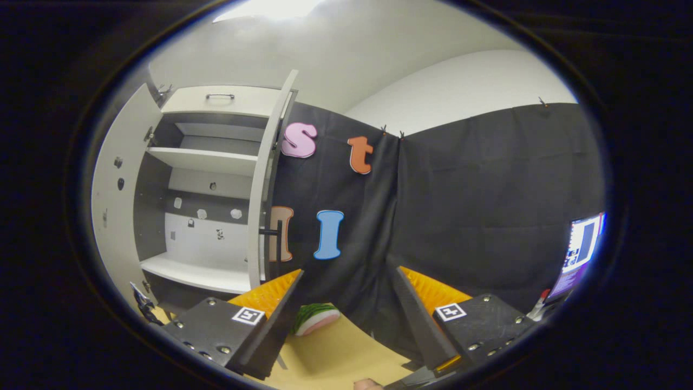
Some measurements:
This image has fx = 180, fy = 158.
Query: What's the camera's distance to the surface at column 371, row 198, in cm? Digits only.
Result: 101.4
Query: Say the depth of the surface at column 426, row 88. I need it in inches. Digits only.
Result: 42.3
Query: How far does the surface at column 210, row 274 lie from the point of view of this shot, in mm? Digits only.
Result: 450
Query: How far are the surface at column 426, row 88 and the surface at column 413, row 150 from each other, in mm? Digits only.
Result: 749
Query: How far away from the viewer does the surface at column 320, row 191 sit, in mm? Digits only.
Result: 887
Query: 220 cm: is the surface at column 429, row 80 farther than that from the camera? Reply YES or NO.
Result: NO.
